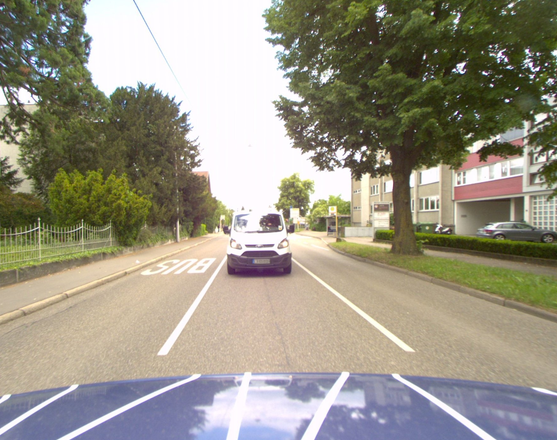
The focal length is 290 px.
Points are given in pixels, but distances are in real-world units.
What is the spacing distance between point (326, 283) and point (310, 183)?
69.3 meters

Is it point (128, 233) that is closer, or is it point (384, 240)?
point (128, 233)

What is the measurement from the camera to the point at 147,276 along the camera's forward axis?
31.2ft

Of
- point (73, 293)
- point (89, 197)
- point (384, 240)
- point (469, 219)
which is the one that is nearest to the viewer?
point (73, 293)

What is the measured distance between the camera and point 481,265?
1115cm

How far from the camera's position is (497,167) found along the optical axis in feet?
92.1

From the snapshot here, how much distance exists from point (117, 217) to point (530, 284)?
1413 centimetres

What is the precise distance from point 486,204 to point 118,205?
3575cm

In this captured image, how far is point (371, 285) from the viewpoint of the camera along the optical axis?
8162 mm

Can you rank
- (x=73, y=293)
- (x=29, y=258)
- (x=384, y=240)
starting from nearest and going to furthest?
(x=73, y=293) < (x=29, y=258) < (x=384, y=240)

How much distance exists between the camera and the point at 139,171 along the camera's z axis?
747 inches

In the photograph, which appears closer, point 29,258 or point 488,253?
point 29,258

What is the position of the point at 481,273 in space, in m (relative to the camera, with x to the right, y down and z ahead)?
(5.46, 1.47, 8.51)

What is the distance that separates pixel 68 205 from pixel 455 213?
35.2 m

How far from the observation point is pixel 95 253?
10.8 m

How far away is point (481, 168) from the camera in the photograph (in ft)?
99.5

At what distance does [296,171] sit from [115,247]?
6372cm

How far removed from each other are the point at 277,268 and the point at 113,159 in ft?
47.6

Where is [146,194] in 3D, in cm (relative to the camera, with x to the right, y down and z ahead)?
(-827, -158, 1707)

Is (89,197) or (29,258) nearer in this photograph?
(29,258)

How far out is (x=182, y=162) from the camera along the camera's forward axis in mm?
21742

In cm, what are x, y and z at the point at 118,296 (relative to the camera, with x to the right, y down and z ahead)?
(-400, 190, 671)

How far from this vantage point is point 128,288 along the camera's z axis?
7.73 meters
